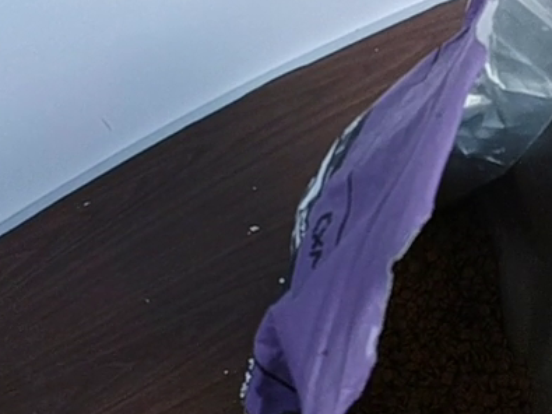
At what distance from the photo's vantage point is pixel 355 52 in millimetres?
570

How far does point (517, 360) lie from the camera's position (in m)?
0.317

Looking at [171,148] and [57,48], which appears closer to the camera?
[57,48]

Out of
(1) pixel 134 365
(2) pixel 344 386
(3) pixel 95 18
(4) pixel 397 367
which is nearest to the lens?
(2) pixel 344 386

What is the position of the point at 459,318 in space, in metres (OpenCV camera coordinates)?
(0.147, 0.091, 0.354)

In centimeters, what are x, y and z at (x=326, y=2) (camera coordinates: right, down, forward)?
(6.2, -25.9, 55.3)

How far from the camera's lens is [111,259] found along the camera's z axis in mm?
483

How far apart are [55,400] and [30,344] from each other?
75 millimetres

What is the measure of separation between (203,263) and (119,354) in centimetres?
12.2

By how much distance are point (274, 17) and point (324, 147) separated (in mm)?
180

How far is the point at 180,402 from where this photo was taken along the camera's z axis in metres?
0.386

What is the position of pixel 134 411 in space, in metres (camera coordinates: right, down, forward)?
(-0.130, 0.186, 0.389)

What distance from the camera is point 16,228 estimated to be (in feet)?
1.787

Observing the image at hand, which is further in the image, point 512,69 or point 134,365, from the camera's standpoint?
point 134,365

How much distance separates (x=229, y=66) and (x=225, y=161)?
0.431 feet

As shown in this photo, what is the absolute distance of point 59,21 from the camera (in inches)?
16.75

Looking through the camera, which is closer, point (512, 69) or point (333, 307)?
point (333, 307)

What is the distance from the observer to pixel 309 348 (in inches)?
3.37

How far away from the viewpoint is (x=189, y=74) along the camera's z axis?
0.547 metres

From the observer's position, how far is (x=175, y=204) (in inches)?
19.74

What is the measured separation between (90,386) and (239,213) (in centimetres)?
23.1

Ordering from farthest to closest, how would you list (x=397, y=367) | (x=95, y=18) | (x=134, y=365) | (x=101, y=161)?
(x=101, y=161) → (x=95, y=18) → (x=134, y=365) → (x=397, y=367)

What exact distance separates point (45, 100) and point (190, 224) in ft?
0.726
